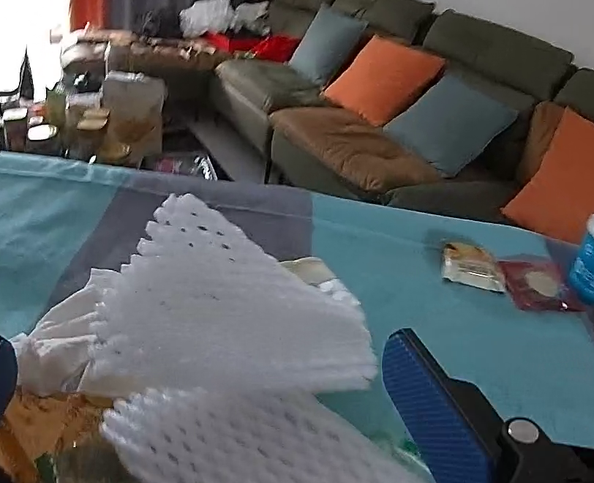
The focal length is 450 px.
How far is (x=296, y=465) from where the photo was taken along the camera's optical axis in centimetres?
13.1

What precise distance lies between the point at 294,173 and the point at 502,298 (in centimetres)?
133.4

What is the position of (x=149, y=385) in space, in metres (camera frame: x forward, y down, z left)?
(0.148, 0.052, 0.050)

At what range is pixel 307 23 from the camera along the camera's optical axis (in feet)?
8.00

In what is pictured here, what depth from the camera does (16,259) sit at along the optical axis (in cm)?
27.1

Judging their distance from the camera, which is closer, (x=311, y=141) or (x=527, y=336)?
(x=527, y=336)

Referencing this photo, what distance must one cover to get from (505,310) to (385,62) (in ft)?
5.41

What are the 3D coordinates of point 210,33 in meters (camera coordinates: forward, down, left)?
(2.640, -1.341, 0.516)

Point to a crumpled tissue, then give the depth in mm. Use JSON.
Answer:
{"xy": [55, 352], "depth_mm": 160}

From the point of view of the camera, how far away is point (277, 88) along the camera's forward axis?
6.122 ft

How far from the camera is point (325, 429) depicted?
0.15m

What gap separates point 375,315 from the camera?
1.003ft

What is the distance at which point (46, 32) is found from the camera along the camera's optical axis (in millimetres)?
3460

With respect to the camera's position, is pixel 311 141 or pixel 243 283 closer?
pixel 243 283

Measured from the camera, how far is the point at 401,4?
194.6 centimetres

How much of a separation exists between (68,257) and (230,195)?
15.3cm

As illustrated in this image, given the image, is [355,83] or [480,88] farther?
[355,83]

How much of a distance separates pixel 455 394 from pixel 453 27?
1.99 metres
